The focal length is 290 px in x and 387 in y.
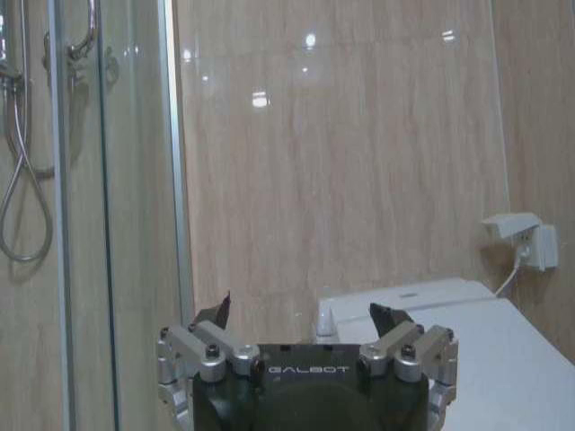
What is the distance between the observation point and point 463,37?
1000mm

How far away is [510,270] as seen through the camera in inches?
36.63

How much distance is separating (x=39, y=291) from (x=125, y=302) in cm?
54.5

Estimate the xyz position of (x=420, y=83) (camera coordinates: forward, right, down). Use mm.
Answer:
(978, 440, -348)

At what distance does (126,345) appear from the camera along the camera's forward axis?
0.575 metres

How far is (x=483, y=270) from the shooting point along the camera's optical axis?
3.045ft

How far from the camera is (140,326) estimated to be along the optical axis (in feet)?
2.104

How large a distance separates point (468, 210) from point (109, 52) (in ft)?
3.379

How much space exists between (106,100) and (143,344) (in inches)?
15.57

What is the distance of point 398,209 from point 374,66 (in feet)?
1.209

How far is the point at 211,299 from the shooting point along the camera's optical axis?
0.869 m

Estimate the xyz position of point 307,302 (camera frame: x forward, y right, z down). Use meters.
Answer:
(0.877, 0.052, 0.181)

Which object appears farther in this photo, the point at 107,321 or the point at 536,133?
the point at 536,133

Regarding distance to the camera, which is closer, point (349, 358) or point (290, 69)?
point (349, 358)

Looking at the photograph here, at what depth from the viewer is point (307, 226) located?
2.967 feet

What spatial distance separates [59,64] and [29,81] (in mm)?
645

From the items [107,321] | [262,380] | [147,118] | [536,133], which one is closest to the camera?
[262,380]

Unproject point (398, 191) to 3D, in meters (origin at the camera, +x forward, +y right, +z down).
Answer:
(0.938, 0.348, -0.072)

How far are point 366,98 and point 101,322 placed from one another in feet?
2.805

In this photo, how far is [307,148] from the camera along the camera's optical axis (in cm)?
93.0

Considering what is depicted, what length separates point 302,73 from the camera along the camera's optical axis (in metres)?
0.954

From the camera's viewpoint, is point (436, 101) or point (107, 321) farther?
point (436, 101)

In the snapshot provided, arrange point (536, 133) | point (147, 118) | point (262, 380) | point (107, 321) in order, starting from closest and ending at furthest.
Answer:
point (262, 380) → point (107, 321) → point (147, 118) → point (536, 133)
